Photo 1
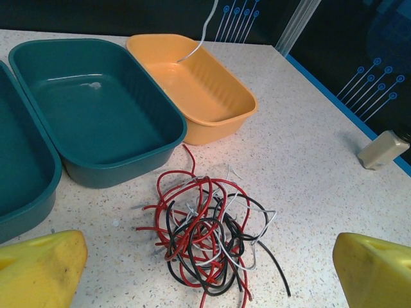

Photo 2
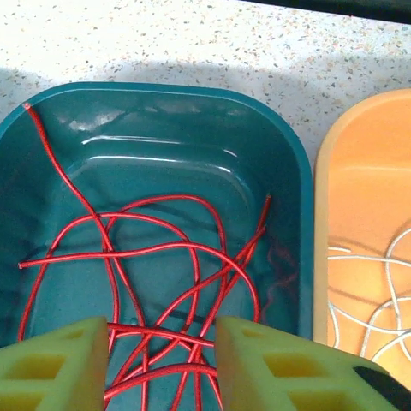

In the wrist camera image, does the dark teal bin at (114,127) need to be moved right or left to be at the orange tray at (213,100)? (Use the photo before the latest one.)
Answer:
Right.
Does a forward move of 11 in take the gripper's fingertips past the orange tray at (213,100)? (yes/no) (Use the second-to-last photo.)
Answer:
No.
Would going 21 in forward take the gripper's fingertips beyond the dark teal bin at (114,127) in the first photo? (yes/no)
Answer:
Yes.
